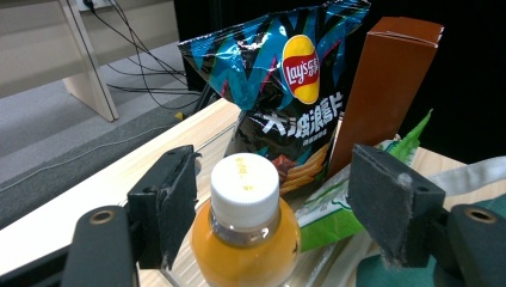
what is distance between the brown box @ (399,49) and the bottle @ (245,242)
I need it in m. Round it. 0.18 m
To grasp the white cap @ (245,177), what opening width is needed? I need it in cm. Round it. 3 cm
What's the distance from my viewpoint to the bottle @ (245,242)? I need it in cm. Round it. 12 cm
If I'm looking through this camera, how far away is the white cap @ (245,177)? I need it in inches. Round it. 4 in
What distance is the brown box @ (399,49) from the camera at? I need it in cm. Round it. 19 cm
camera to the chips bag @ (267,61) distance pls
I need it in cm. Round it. 20 cm
